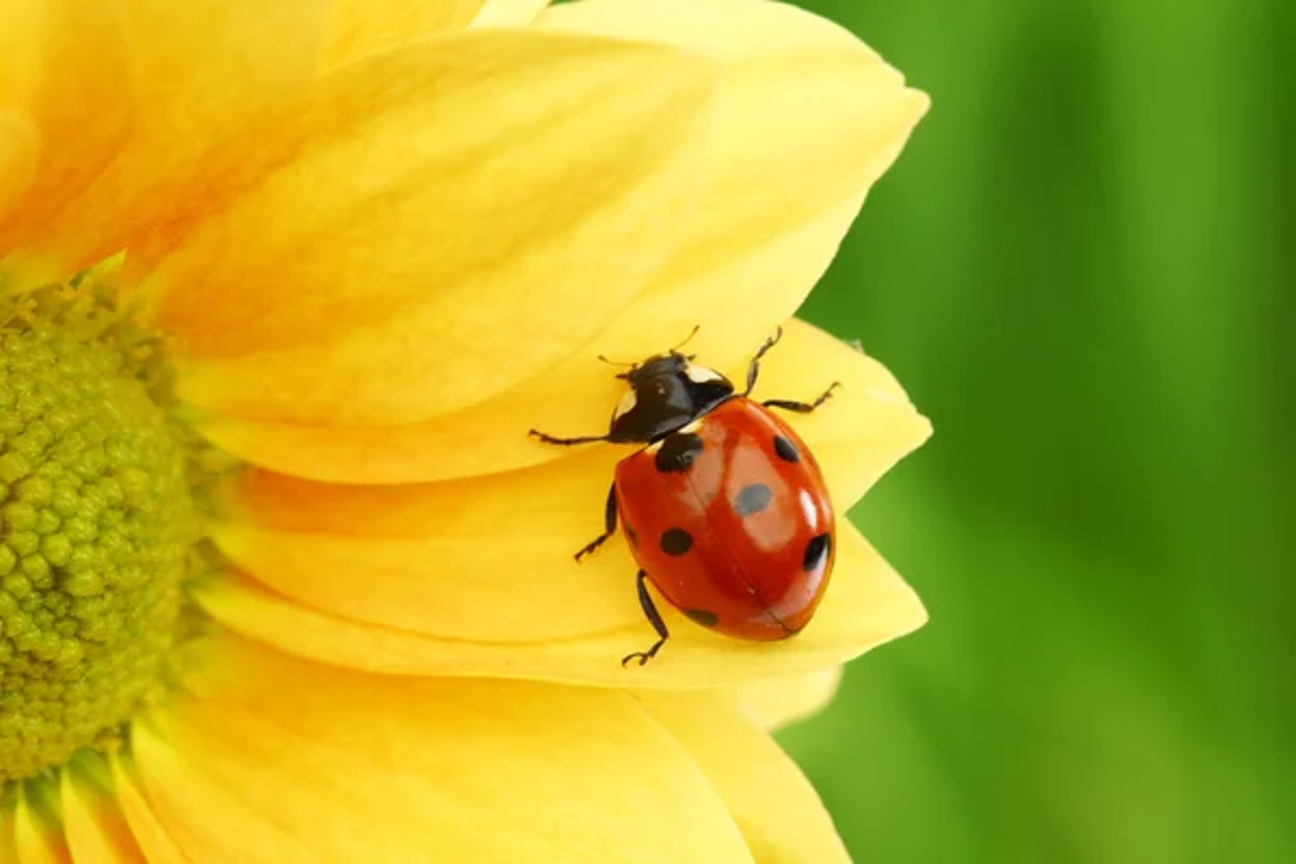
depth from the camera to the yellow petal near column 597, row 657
approx. 6.4 cm
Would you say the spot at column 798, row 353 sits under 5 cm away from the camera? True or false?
false
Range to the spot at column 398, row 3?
approx. 5.9 cm
